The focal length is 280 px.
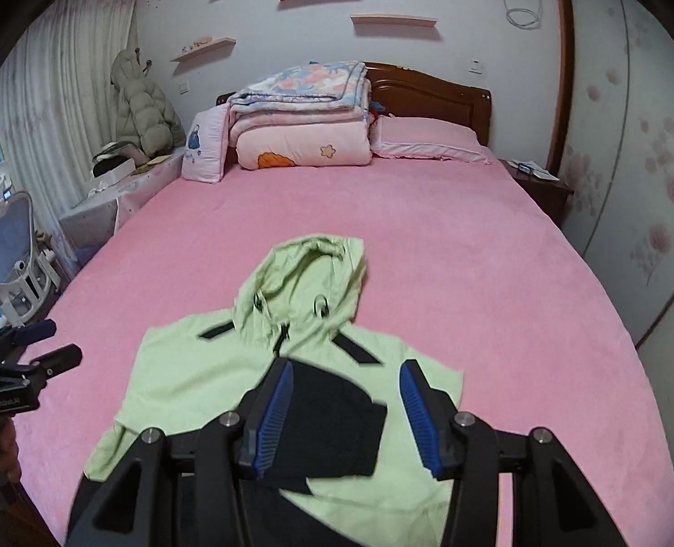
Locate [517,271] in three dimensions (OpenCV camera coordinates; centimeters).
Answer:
(43.6, -1.2, 57.2)

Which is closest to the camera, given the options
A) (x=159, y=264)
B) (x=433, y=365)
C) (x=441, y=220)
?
(x=433, y=365)

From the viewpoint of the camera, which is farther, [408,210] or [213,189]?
[213,189]

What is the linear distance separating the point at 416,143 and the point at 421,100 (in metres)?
0.41

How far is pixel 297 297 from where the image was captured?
1.711 feet

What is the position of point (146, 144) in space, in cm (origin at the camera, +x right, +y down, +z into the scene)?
(-114.7, -80.0, 125.4)

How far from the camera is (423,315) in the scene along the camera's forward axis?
489 mm

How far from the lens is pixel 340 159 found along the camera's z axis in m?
1.15

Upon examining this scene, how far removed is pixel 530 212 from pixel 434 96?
3.272ft

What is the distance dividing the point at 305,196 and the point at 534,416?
887 mm

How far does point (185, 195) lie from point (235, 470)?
4.220ft

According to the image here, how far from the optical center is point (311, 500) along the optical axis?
0.797ft

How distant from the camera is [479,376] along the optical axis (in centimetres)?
37.6

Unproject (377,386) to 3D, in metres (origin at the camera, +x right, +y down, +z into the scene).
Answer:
(0.057, 0.162, 0.370)

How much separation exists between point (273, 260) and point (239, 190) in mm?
616

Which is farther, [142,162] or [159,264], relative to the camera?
[142,162]

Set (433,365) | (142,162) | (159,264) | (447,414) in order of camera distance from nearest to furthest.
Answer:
1. (447,414)
2. (433,365)
3. (159,264)
4. (142,162)

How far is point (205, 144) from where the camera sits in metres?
1.10

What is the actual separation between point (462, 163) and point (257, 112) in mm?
1002

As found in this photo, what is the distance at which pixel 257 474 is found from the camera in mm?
60

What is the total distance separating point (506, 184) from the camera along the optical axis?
3.334 ft

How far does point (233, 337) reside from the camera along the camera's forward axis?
450mm

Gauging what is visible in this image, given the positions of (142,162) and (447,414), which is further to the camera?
(142,162)
